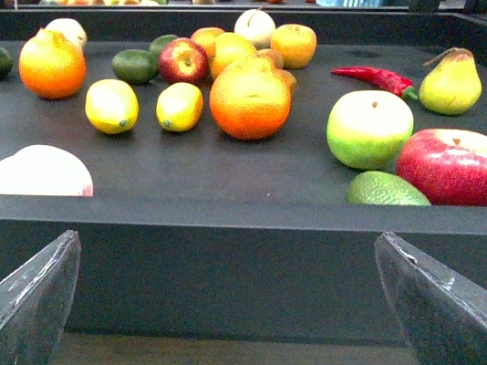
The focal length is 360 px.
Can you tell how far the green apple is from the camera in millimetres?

approximately 340 mm

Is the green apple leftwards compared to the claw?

no

